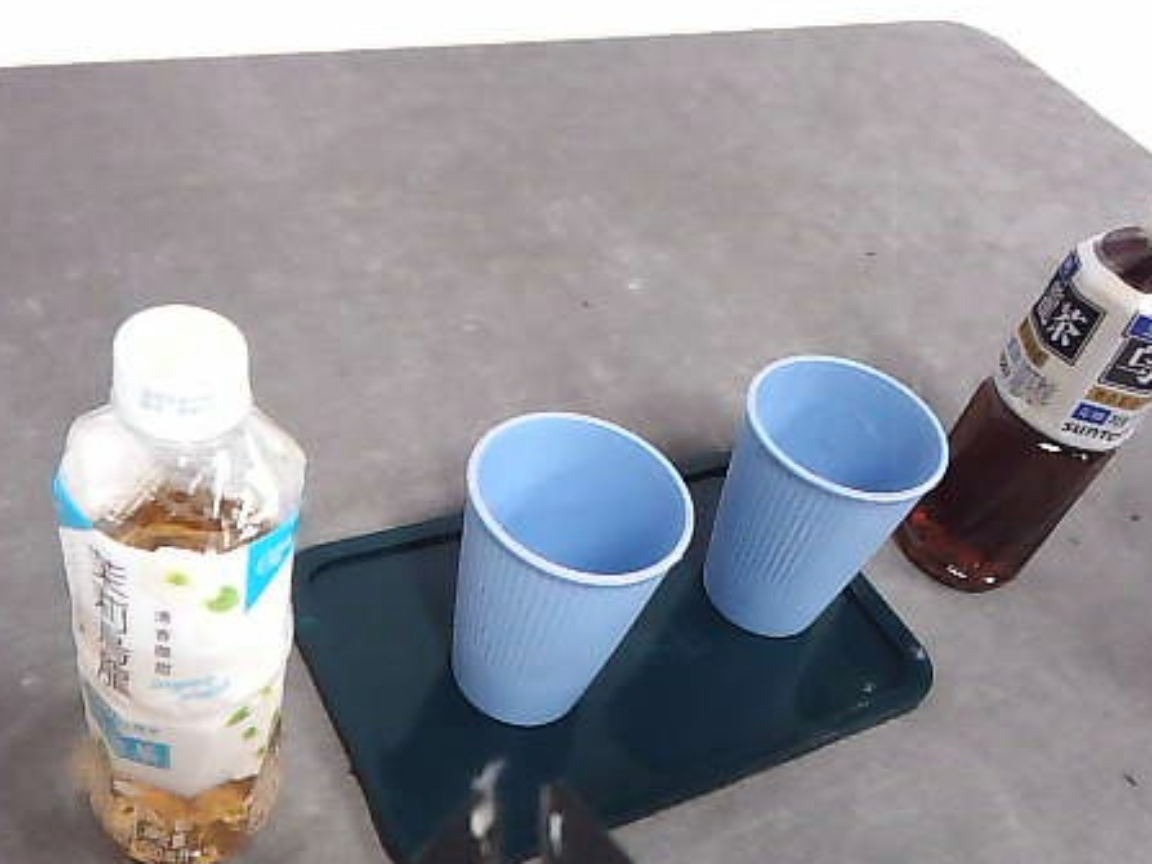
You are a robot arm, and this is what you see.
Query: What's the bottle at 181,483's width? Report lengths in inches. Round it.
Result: 2
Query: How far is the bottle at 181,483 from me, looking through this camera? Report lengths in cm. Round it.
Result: 28
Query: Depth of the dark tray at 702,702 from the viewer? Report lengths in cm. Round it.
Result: 50
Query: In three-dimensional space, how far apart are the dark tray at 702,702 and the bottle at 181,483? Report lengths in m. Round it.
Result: 0.29
